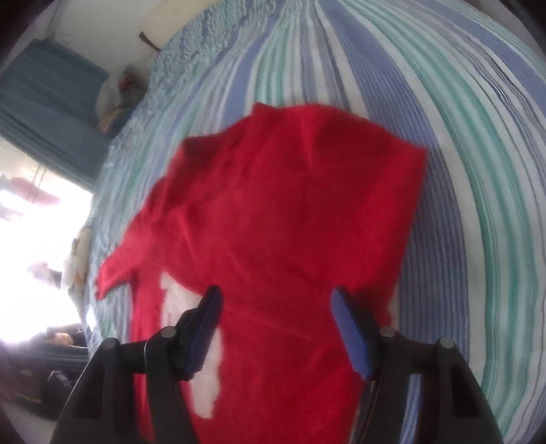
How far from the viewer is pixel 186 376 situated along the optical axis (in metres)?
0.059

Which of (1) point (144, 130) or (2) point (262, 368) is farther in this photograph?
(1) point (144, 130)

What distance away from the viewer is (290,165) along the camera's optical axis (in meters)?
0.168

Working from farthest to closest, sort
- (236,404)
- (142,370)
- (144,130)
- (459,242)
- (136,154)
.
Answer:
1. (144,130)
2. (136,154)
3. (236,404)
4. (459,242)
5. (142,370)

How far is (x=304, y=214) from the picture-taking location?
0.503 feet

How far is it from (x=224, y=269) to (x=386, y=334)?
14.5cm

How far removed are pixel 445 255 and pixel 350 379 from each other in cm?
9.7

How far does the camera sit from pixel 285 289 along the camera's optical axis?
0.143 m

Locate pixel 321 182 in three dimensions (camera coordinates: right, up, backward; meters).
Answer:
(0.034, 0.028, -0.150)

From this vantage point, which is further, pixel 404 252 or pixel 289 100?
pixel 289 100

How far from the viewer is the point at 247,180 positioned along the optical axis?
200mm

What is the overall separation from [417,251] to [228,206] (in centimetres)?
16.9

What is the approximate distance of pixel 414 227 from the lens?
0.393ft

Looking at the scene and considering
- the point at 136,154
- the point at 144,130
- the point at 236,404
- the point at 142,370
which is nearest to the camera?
the point at 142,370

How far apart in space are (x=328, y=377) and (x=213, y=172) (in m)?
0.233

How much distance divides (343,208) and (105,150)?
6.904ft

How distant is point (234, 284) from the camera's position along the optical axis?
6.82 inches

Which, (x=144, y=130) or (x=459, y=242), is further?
(x=144, y=130)

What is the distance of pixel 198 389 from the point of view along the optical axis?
6.15 inches

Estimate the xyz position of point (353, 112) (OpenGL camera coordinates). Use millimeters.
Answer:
(70, 98, -164)

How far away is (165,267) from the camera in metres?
0.248

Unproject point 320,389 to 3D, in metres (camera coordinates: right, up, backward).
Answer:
(0.031, -0.108, -0.106)

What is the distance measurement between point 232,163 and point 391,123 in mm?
163
